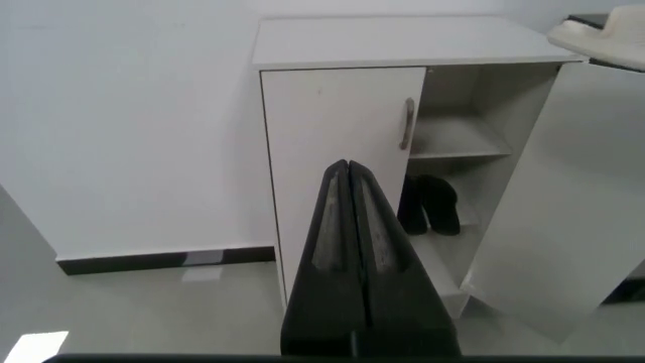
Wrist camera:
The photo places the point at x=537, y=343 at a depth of 32.5 in.
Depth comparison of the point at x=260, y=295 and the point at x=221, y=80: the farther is the point at x=260, y=295.
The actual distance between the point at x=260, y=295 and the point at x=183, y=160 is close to 16.7 in.
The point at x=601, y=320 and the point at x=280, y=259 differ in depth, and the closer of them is the point at x=280, y=259.
